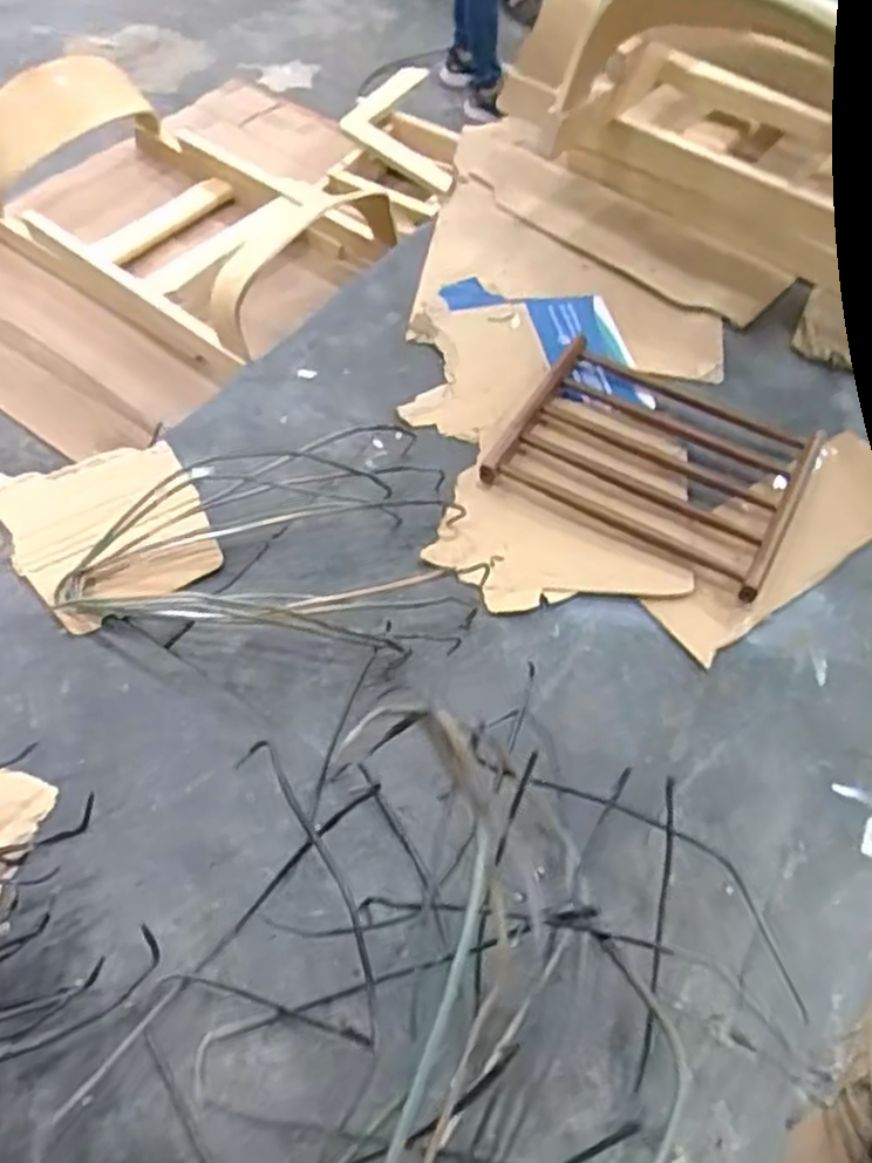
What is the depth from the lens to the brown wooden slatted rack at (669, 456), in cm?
106.3
